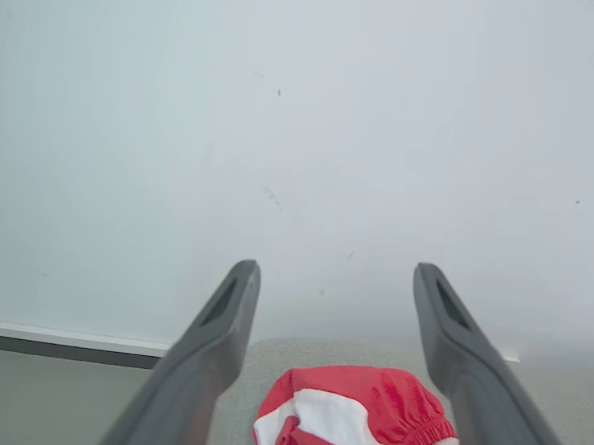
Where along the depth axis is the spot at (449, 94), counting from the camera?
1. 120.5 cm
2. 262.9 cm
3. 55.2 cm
3
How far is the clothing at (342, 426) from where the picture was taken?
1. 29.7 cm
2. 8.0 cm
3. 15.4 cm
1
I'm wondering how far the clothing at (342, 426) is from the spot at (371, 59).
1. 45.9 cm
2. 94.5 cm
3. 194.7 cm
1
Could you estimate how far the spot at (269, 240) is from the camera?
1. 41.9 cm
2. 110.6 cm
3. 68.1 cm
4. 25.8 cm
3
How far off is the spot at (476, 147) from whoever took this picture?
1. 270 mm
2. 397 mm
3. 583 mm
3
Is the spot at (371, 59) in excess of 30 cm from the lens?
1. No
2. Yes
2
